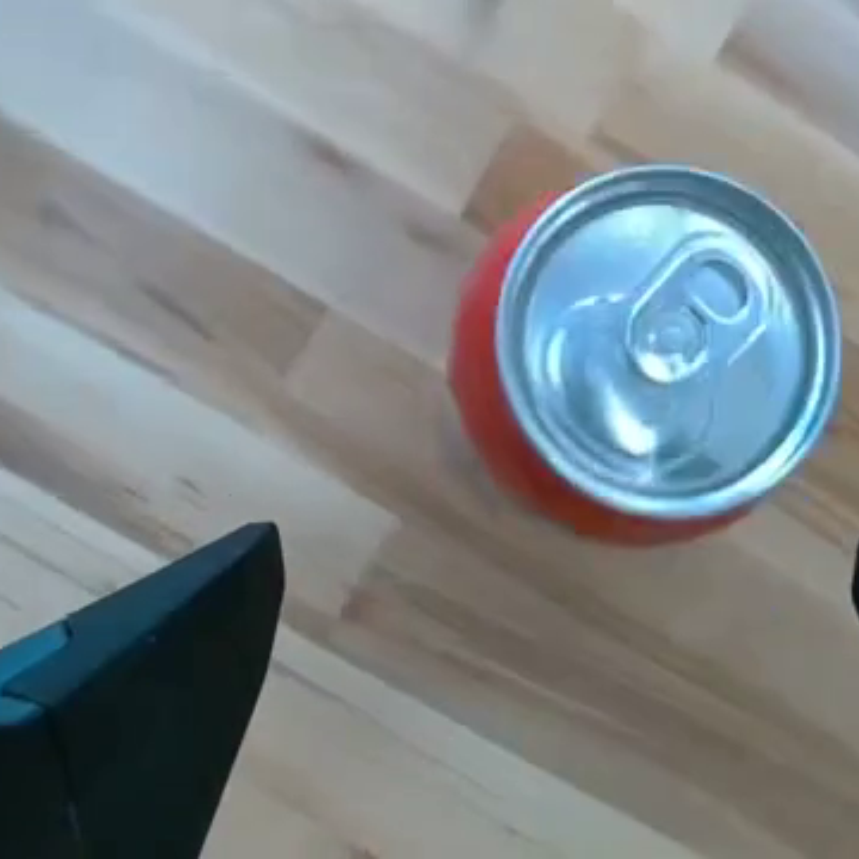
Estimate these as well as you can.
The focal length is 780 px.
Query: Check whether the can at [645, 361] sits less than 0.7 inches away from the jaw tips.
Result: Nope.
